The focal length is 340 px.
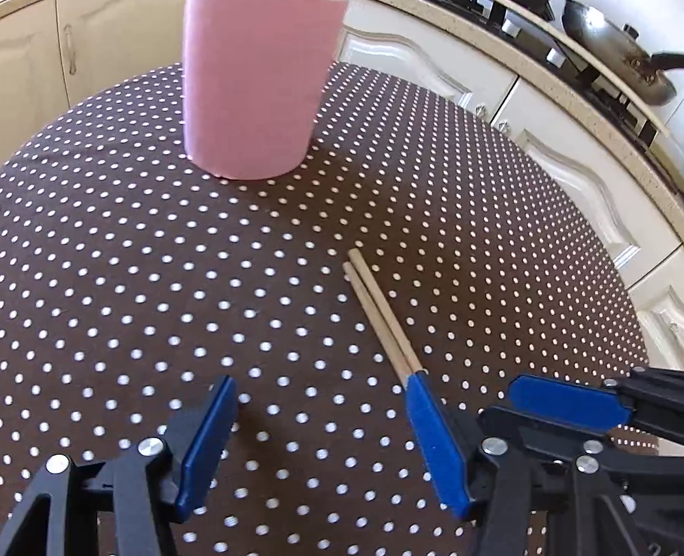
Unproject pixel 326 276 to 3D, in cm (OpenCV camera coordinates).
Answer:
(-0.8, -0.1, 16.2)

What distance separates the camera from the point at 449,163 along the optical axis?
0.844ft

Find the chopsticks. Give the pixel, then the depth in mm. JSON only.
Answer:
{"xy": [381, 316], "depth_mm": 159}

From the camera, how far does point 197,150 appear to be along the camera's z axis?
0.552ft

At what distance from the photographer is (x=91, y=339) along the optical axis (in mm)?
111

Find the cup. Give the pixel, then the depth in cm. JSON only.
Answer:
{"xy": [257, 85], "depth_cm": 13.4}

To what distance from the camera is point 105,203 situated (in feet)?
0.49

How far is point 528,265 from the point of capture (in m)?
0.22

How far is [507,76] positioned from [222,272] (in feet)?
1.80

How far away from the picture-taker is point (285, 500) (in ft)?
0.34

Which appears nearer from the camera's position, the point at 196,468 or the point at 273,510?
the point at 196,468

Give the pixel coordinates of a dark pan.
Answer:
(615, 56)

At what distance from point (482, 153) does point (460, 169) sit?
0.196 feet

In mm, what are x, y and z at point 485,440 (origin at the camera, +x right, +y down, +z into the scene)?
(38, 41, 75)

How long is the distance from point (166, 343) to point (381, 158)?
184 mm

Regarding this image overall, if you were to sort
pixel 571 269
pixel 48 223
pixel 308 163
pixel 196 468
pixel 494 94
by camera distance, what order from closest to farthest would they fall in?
1. pixel 196 468
2. pixel 48 223
3. pixel 308 163
4. pixel 571 269
5. pixel 494 94

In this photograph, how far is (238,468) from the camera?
0.346ft

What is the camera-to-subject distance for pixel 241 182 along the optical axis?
180 mm

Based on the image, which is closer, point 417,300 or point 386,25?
point 417,300

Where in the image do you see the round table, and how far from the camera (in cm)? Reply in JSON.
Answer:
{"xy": [97, 255], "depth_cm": 13.4}

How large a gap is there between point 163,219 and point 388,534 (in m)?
0.18
